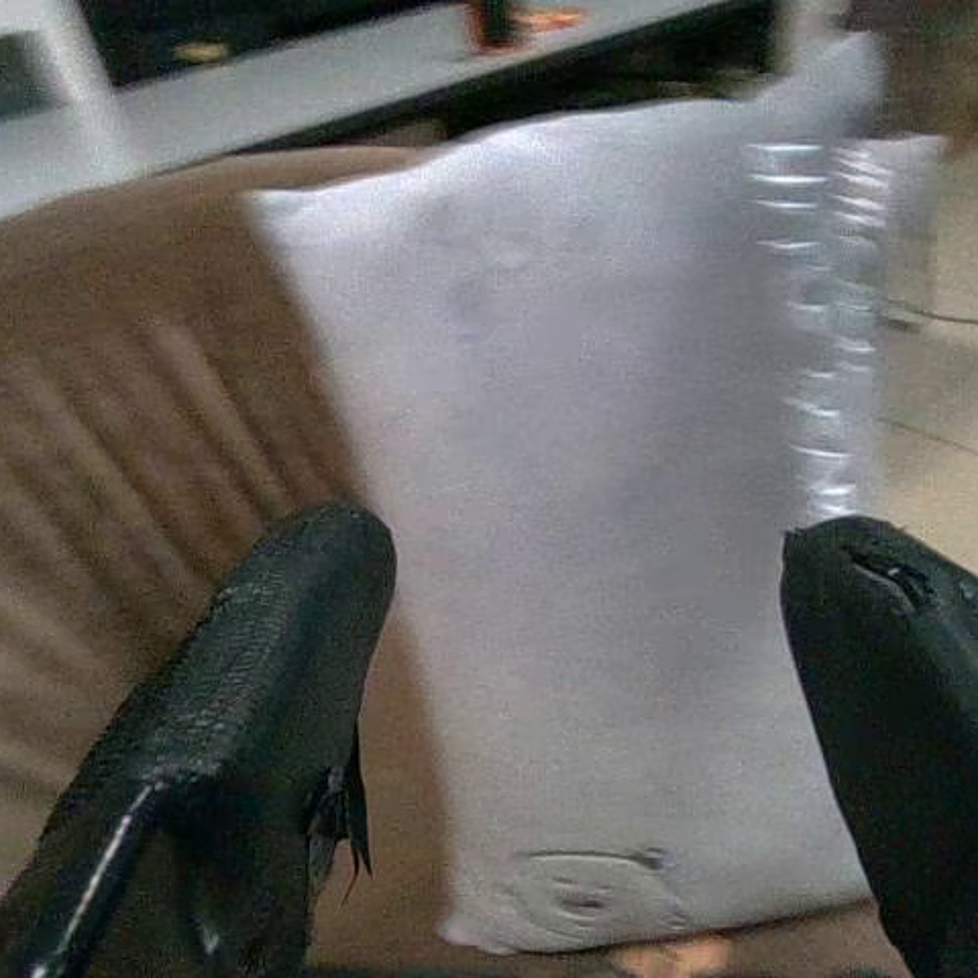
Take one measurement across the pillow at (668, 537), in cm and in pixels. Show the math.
Real size ≈ 38.2 cm
Endpoints: (560, 117), (767, 918)
Size in pixels = √((767 - 560)² + (918 - 117)²) = 827 px
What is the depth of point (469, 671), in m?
0.369
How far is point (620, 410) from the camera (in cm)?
33.3
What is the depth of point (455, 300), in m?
0.342
